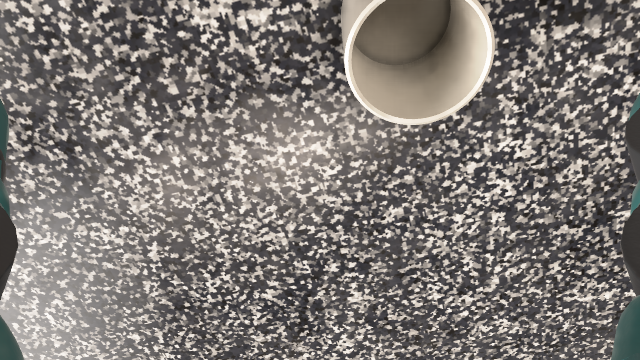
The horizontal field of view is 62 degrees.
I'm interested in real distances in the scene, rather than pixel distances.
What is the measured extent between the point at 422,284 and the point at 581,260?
0.15m

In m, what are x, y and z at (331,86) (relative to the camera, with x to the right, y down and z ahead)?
(0.009, -0.073, 0.414)

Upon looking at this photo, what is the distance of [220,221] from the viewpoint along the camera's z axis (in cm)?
48.4

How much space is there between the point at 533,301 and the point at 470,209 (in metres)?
0.14

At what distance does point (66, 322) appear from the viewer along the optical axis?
0.55 m

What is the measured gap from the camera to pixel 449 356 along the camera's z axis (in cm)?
58.9

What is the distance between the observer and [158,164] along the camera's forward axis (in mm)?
450

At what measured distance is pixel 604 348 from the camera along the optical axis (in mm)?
585

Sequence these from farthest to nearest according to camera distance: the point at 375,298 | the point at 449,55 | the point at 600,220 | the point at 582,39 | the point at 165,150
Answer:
the point at 375,298
the point at 600,220
the point at 165,150
the point at 582,39
the point at 449,55

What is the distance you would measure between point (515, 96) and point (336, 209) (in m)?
0.18

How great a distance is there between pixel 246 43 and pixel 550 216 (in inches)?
12.24

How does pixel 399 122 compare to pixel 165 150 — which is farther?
pixel 165 150

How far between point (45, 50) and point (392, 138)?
0.28 m

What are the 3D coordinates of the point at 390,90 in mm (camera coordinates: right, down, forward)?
(48, -60, 359)

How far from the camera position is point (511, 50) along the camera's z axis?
40.0cm

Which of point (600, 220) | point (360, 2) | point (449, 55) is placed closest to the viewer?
point (360, 2)

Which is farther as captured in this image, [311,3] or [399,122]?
[311,3]

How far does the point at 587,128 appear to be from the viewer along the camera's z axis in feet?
1.43

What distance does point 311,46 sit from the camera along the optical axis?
39.6 cm

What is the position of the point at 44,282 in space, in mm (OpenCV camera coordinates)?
(-270, 101, 521)

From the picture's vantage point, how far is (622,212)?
48.4 cm

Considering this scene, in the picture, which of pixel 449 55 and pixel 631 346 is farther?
pixel 449 55

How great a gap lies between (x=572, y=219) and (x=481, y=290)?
112 mm
